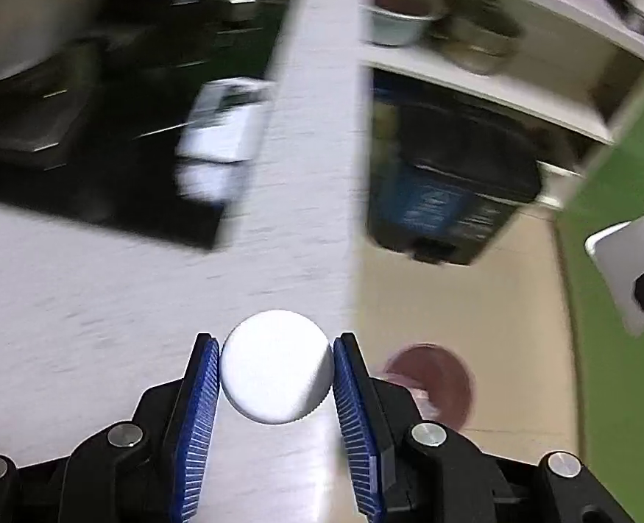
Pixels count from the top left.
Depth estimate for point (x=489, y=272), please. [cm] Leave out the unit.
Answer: 136
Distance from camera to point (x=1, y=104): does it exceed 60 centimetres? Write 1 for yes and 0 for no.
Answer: 0
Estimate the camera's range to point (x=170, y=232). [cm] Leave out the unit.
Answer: 31
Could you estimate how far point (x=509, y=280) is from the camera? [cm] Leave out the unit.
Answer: 136
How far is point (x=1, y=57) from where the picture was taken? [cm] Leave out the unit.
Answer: 24
